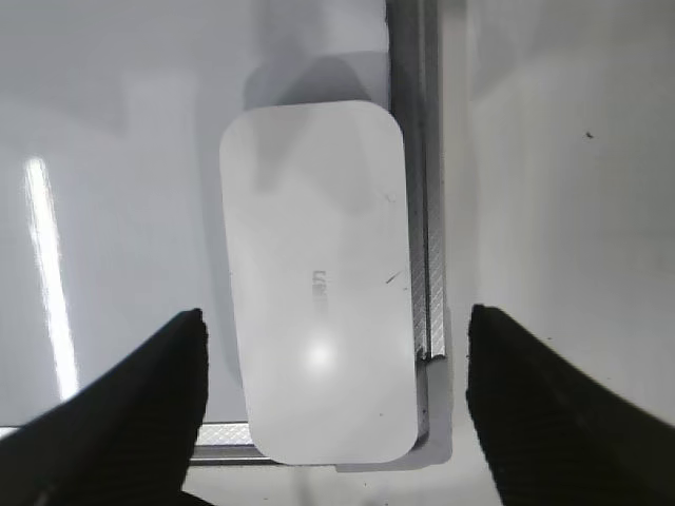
### Camera-to-eraser near x=317, y=285 range in centimeters? Answer in JSON.
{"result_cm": 17.7}

### Work out how far the frame rail near x=423, y=211 is from the camera's viewpoint. [centimeters] Answer in JSON.
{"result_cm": 20.4}

### Pixel x=146, y=51 is how far from the camera in centimeters? Answer in JSON.
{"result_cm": 19.3}

### Camera-to-pixel x=569, y=458 range in centimeters? Answer in JSON.
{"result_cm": 7.4}

### What is the distance between the camera and pixel x=564, y=430 in centimeters? Answer in JSON.
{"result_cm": 7.6}

### What is the true 3D distance from pixel x=569, y=458 to the frame rail near x=423, y=211 in centimeters? Answer in JSON.
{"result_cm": 13.6}

### Farther one, pixel x=259, y=343 or pixel x=108, y=405? Answer in JSON.
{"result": "pixel x=259, y=343"}

